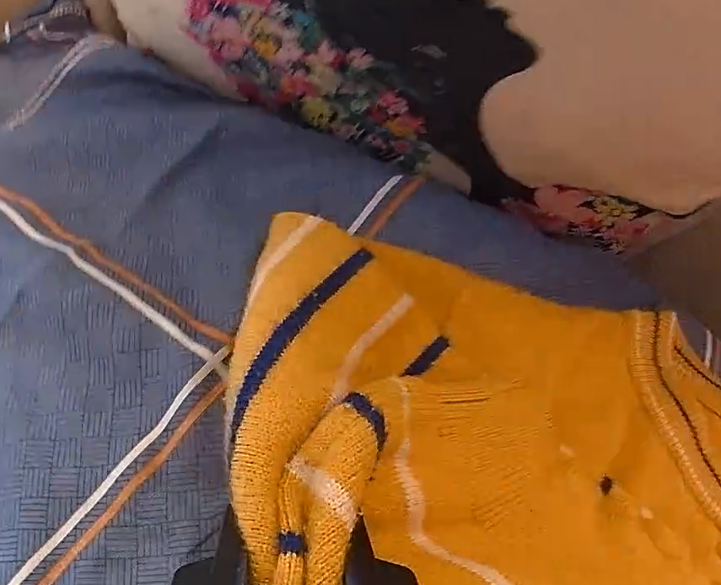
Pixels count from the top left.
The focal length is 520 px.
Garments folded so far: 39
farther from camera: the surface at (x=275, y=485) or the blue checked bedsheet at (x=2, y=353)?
the blue checked bedsheet at (x=2, y=353)

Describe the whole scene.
A yellow knit garment with navy and pale stripes lies on a blue cloth crossed by white and orange lines, and black gripper jaws hold a fold of it at the bottom. Along the top is fabric with a colourful floral print and black areas, next to a large plain beige area at the upper right.

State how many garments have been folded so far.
39 garments have been folded so far.

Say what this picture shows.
A yellow knitted garment with dark blue and pale stripes is pinched by a black gripper above a blue patterned cloth.

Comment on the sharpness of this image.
The image is a little soft, with fine details slightly smeared.

